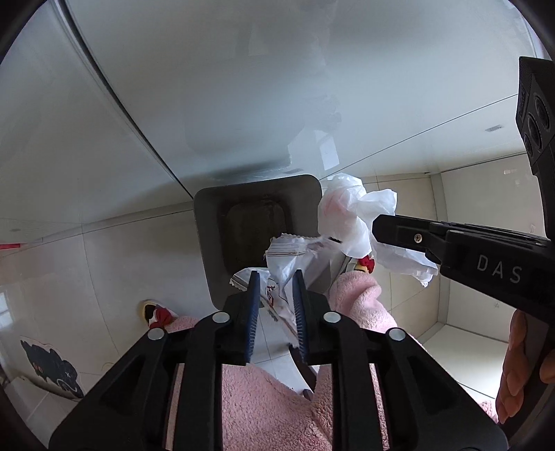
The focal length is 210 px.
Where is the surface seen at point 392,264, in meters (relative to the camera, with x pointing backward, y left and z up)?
(-0.138, -0.084, -0.030)

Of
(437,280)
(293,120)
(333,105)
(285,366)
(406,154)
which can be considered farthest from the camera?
(437,280)

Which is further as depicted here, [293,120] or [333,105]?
[293,120]

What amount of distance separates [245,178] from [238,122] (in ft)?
0.869

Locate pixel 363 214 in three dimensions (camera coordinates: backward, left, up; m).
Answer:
(-0.146, -0.062, 0.007)

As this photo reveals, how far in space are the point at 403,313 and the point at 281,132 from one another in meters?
1.060

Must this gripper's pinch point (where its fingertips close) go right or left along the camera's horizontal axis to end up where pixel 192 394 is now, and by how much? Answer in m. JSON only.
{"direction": "left", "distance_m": 0.023}

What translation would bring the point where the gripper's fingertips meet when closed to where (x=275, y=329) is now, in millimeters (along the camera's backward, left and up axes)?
(-562, 7, -339)

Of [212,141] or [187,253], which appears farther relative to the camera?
[187,253]

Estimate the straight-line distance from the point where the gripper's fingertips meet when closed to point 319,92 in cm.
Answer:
14.5

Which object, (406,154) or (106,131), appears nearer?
(106,131)

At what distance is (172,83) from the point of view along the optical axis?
3.85 inches

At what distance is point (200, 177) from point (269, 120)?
20.0cm

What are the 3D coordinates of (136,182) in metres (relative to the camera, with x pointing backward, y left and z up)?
(-0.271, 0.217, 0.064)

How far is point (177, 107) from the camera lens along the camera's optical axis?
126 millimetres

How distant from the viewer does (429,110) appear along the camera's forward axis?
0.580 feet

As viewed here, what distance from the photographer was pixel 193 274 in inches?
24.21

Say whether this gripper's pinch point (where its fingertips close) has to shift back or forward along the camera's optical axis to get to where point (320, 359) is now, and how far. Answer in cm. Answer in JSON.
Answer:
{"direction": "back", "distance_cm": 6.7}

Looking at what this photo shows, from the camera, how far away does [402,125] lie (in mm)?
230

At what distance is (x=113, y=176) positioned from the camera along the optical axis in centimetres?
21.6

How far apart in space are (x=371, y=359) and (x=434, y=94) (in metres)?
0.227

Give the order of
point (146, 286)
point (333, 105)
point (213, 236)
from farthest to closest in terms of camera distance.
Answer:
point (146, 286), point (213, 236), point (333, 105)

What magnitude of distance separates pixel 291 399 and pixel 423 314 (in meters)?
1.065

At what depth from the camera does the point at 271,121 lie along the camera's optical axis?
0.189 metres

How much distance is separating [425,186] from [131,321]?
1432mm

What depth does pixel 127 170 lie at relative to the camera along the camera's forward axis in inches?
8.48

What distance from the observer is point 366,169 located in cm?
58.2
